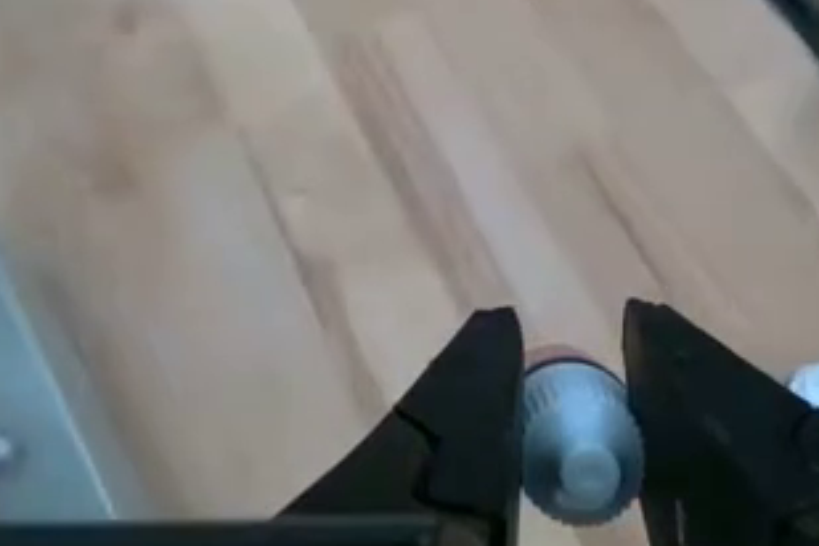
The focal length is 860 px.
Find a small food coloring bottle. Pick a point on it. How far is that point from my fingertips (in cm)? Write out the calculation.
Where the fingertips would meet: at (563, 328), depth ≈ 11.0 cm
Small food coloring bottle: at (568, 441), depth ≈ 8.6 cm
Ahead = object depth - fingertip depth = 8.6 - 11.0 = -2.4 cm
Right of the fingertips ≈ -0.2 cm
Down from the fingertips ≈ 0.7 cm
Distance = √(ahead² + right² + down²) = √((-2.4)² + (-0.2)² + 0.7²) = 2.5 cm
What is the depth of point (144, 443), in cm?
30.8
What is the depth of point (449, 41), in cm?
38.0
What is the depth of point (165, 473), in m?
0.302
